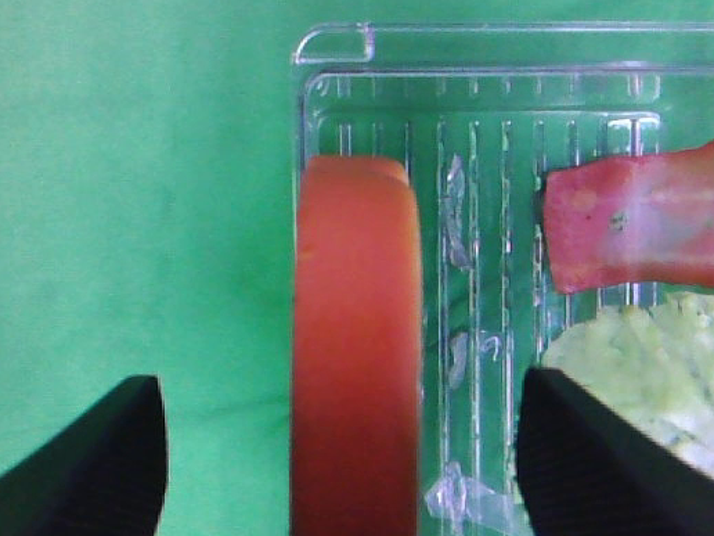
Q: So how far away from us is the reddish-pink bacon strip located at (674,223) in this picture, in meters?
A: 0.220 meters
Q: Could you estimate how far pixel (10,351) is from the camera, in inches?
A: 8.8 inches
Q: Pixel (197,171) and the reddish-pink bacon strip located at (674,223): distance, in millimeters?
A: 154 millimeters
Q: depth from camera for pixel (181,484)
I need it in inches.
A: 9.2 inches
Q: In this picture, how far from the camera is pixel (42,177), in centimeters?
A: 21.9 centimeters
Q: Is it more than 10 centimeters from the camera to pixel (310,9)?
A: yes
